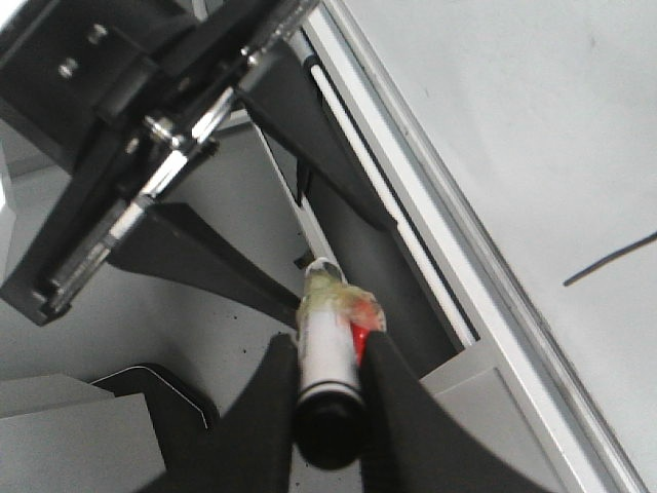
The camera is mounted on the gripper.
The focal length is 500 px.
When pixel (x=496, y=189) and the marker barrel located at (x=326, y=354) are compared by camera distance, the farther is pixel (x=496, y=189).
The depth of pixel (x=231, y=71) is 175 mm.
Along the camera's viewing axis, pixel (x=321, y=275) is 164 mm out.
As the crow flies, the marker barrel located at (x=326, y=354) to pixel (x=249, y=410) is 26 mm.
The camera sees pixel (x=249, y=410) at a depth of 80 mm.
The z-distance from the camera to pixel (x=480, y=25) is 245 mm.
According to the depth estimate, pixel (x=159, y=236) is 171 mm from the camera.
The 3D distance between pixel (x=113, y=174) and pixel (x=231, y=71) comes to 53 mm.
